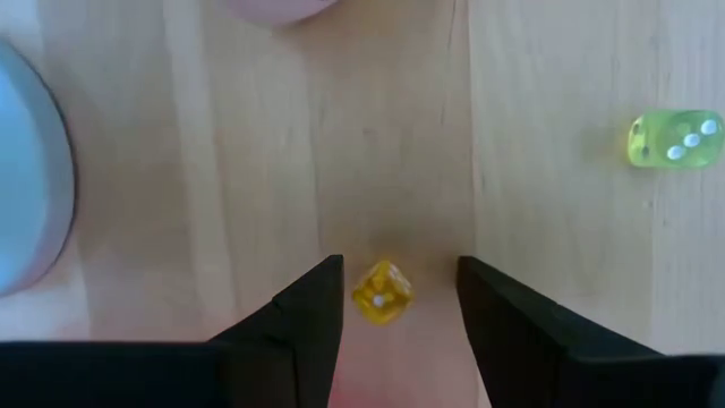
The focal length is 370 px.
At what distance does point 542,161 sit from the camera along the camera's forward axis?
98mm

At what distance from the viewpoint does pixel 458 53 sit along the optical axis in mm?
98

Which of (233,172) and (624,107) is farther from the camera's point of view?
(233,172)

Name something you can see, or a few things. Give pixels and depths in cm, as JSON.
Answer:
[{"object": "tiny yellow die", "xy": [382, 291], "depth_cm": 10.5}]

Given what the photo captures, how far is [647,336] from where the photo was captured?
0.100m

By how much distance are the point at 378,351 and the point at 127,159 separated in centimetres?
10.2

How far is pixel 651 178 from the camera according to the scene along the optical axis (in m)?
0.094

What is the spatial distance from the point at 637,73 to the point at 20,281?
0.197m

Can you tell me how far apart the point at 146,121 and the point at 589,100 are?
0.424 feet

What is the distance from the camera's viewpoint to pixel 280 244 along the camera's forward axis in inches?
4.49

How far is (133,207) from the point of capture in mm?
121

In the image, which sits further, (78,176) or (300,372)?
(78,176)

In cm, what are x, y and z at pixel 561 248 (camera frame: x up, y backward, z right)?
(-1.1, -10.1, 5.4)

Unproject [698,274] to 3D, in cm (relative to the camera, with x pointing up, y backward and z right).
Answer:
(-1.8, -9.6, 8.8)

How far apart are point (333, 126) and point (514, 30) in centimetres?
5.4

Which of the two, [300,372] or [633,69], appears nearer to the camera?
[300,372]

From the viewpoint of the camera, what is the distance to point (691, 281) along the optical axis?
0.096 metres

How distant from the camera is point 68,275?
0.424 ft
